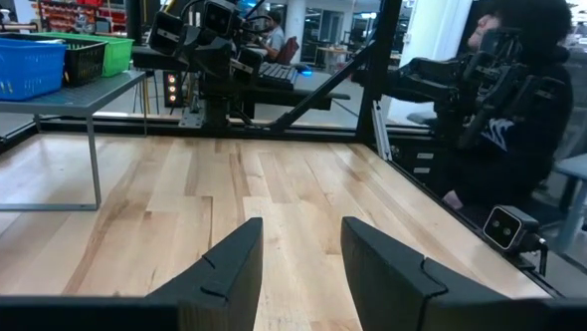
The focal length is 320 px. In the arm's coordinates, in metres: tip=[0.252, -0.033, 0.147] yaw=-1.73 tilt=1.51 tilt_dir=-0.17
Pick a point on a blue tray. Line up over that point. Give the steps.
Blue tray: at (5, 69)
Spot straight below the gripper: below the image
Error right in the image: about -0.298 m
Error up in the image: about 0.262 m
Image right, in the arm's axes = (cos(yaw), sin(yaw)) = (cos(-1.73), sin(-1.73)) = (-0.159, -0.987)
Image up, in the arm's axes = (-sin(yaw), cos(yaw)) = (0.987, -0.159)
Move = error right * image right + error up * image up = -0.298 * (-0.159, -0.987) + 0.262 * (0.987, -0.159) = (0.306, 0.252) m
Target = tip + move = (0.252, -0.033) + (0.306, 0.252) = (0.558, 0.219) m
Length of the move = sqrt(0.306^2 + 0.252^2) = 0.396 m
Lined up already (within 0.02 m)? 0.396 >= 0.02, so no
